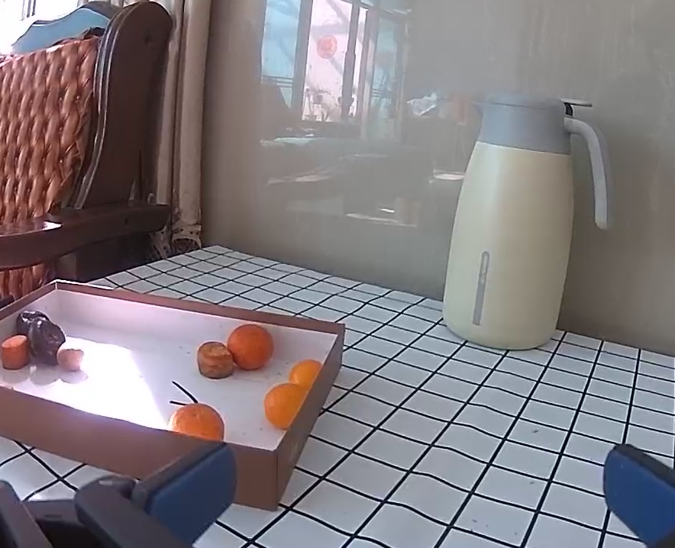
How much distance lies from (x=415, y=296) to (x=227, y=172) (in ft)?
1.288

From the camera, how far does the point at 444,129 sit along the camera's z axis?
0.716m

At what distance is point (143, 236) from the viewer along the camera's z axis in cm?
91.7

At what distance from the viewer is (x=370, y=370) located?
531 millimetres

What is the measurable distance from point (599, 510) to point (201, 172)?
31.66 inches

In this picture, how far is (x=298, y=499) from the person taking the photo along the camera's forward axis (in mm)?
345

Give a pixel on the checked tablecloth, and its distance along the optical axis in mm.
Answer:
(513, 452), 404 mm

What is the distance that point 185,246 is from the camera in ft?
3.134

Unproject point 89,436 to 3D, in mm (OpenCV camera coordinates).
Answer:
(-170, 105, 347)

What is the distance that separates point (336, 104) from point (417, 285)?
0.283 meters

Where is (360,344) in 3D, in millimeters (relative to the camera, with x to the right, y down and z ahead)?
(24, 73, 588)

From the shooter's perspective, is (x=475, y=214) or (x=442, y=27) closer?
(x=475, y=214)

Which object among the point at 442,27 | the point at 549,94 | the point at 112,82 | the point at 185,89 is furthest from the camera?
the point at 185,89

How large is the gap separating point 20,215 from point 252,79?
0.452 metres

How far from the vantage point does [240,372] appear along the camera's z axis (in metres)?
0.502

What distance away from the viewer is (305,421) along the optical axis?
1.289ft

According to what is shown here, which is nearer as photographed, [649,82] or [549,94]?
[649,82]

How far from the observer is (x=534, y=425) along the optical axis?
0.443 m
